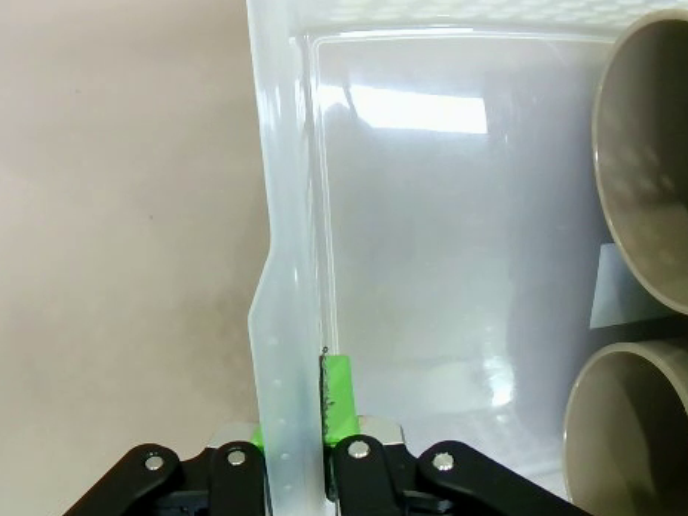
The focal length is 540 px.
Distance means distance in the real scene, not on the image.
distance between the spot at pixel <672, 322> and the spot at pixel <598, 150> ... 0.09 metres
the spot at pixel <672, 322> depth estimate ... 0.20 metres
the spot at pixel <635, 91> observed depth ... 0.15 metres
camera range to the spot at pixel <598, 150> ... 0.16 metres
